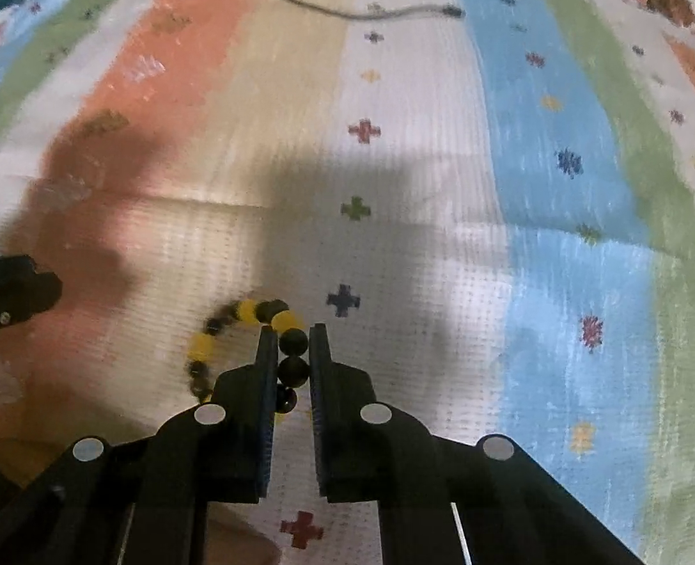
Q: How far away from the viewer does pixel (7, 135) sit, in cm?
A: 22.3
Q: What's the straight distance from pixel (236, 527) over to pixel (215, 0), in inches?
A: 16.5
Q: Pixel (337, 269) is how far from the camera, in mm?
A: 199
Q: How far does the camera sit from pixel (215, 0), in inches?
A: 11.5
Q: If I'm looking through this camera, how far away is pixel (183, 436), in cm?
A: 7.3
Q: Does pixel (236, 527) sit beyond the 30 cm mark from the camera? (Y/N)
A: N
